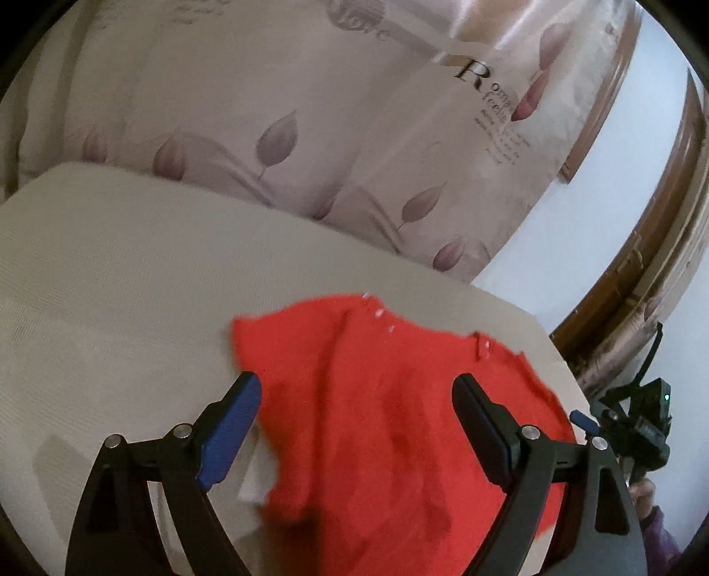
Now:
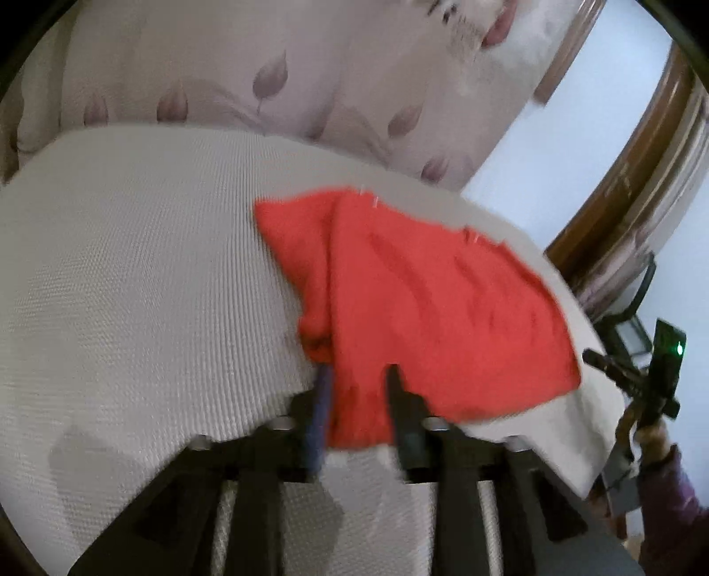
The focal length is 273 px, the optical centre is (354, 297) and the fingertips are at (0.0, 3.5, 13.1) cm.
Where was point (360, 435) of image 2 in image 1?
out of view
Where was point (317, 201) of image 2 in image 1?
[311, 314]
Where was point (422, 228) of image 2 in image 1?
[428, 342]
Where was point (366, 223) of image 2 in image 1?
[365, 343]
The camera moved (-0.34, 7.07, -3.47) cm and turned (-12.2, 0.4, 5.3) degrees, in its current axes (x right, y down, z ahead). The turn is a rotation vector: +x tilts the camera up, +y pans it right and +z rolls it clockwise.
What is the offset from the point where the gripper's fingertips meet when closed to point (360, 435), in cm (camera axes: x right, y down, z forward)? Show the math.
Match in image 1: out of view, so can't triangulate
Depth by eye ~ 13.0 cm
Right of the camera ~ 0.3 cm
Down from the camera ~ 7.2 cm
From the fingertips = (right, down, depth) - fingertips = (0.3, 7.2, 13.0) - (0.0, 3.5, 13.1) = (0.3, 3.7, -0.1) cm
Would closing now pinch that exact spot? no
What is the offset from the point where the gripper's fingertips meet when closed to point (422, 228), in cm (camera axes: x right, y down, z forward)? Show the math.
Match in image 1: (428, 342)
Lens distortion: too large to triangulate
Depth by eye ~ 31.9 cm
Right of the camera ~ 8.2 cm
Down from the camera ~ -8.5 cm
From the fingertips = (right, down, depth) - fingertips = (8.2, -8.5, 31.9) - (0.0, 3.5, 13.1) = (8.2, -12.0, 18.8) cm
Would closing now pinch that exact spot? no
